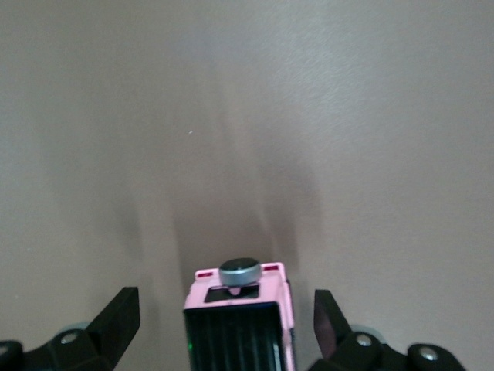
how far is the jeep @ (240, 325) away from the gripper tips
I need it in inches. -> 1.6
